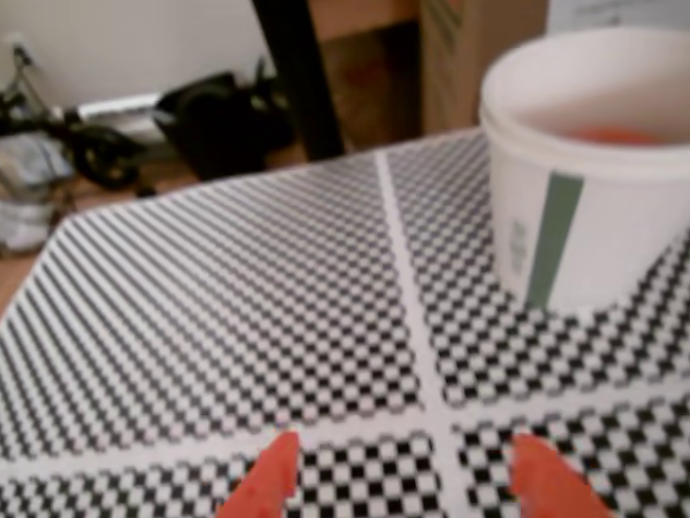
At which pixel can you see the dark upright post, and how far away, in centimetres? (296, 78), 25.5 centimetres
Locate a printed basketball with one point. Not in view
Depth to the spot at (656, 272), please. Report lengths in centimetres. Number only. 18.6
